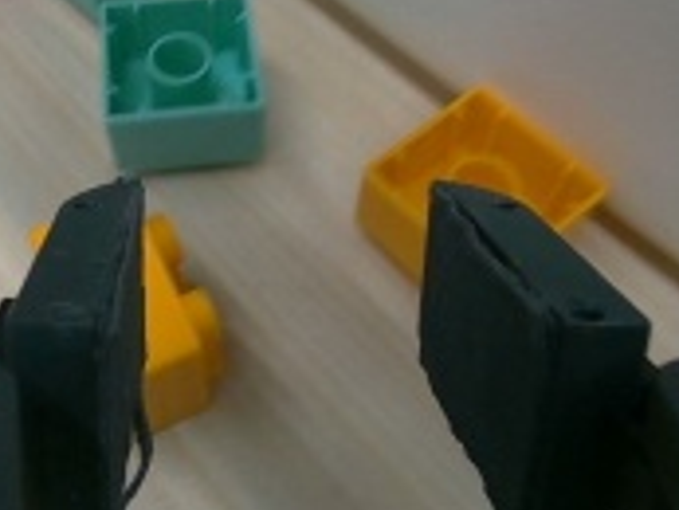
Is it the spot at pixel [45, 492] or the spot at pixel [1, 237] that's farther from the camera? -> The spot at pixel [1, 237].
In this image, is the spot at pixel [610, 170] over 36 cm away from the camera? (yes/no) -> No.
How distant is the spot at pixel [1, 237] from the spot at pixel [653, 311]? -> About 13.1 cm.
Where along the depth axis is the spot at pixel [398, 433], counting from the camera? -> About 16.0 cm.
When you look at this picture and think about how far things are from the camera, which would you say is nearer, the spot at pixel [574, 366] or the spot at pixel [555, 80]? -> The spot at pixel [574, 366].
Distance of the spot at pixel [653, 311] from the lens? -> About 17.6 cm.
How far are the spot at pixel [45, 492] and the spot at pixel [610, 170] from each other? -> About 12.3 cm.
